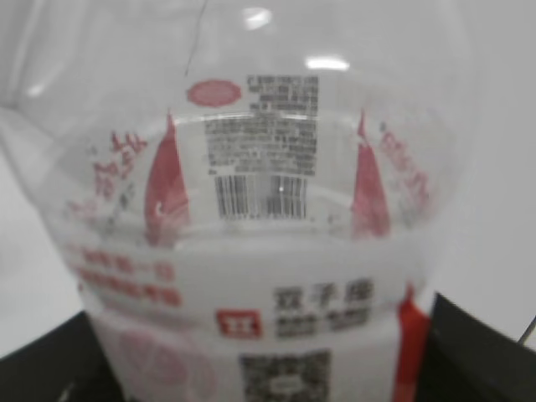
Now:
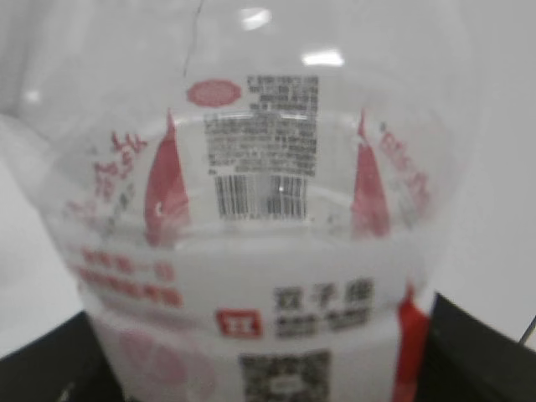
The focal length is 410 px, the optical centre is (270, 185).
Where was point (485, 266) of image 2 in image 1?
[480, 272]
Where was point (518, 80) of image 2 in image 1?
[519, 87]
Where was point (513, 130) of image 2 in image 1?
[512, 137]
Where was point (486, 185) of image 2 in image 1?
[483, 191]
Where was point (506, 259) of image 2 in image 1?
[501, 265]
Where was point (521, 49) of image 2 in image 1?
[523, 57]
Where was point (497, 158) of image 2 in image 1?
[495, 165]
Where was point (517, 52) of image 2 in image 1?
[519, 59]
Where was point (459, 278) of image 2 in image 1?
[454, 283]
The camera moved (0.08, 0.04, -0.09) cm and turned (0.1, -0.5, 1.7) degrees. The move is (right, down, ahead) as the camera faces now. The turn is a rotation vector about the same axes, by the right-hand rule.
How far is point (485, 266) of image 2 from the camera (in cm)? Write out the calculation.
Same point in image 1: (480, 272)
Lens distortion: small
With the camera's turn undone = (480, 272) rotated by (-0.1, 0.5, -1.7) degrees = (487, 267)
Parallax in x = 487 - 485 = 2 px, too small to triangulate
Depth by eye ~ 28.2 cm
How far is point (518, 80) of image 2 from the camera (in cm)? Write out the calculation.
Same point in image 1: (519, 87)
Lens distortion: small
With the camera's turn undone = (519, 87) rotated by (-0.1, 0.5, -1.7) degrees = (521, 80)
Parallax in x = 521 - 518 = 3 px, too small to triangulate
Depth by eye ~ 25.9 cm
